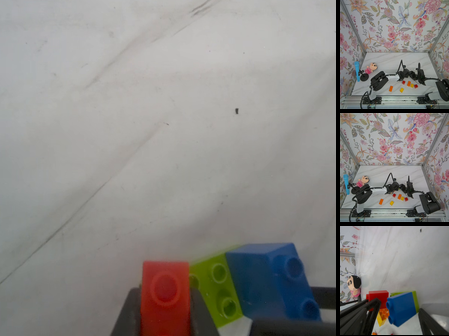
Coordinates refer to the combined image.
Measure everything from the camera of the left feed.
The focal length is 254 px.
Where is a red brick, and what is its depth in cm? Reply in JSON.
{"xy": [164, 335], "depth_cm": 7.1}
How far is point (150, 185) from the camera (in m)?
0.150
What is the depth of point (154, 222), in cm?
14.4
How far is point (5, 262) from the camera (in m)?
0.121
